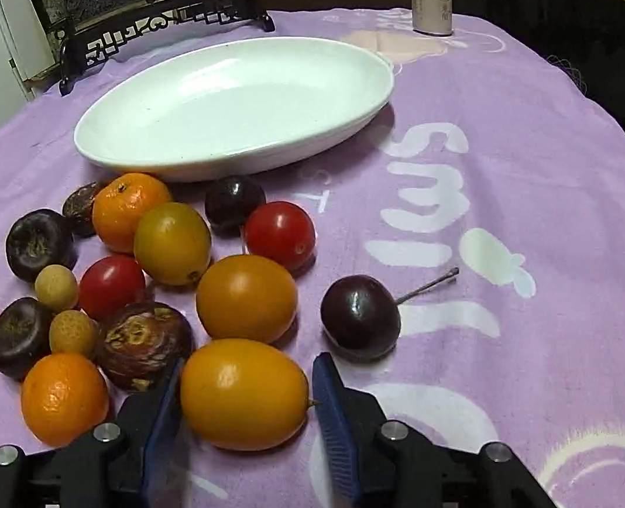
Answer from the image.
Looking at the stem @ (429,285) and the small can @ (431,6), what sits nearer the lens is the stem.
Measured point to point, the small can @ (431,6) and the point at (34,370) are 23.9 inches apart.
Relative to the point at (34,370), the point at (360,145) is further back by 5.3 inches.
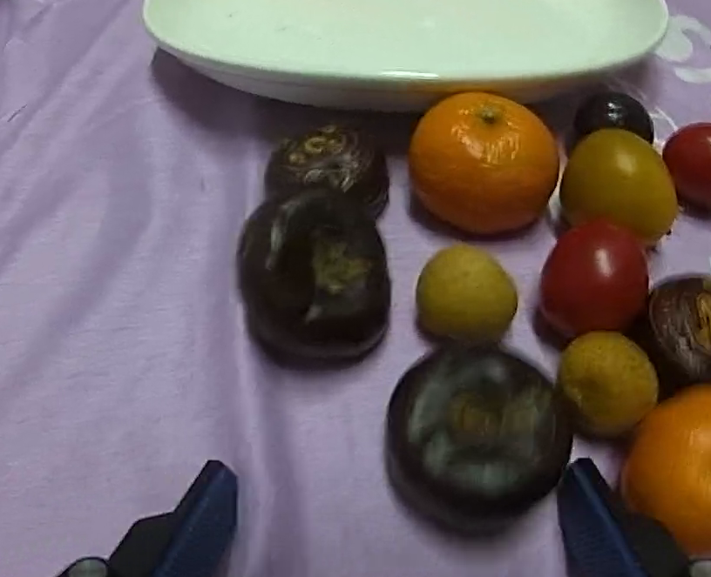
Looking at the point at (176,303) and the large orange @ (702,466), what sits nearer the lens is the large orange @ (702,466).
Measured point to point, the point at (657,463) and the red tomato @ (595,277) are 1.9 inches apart.
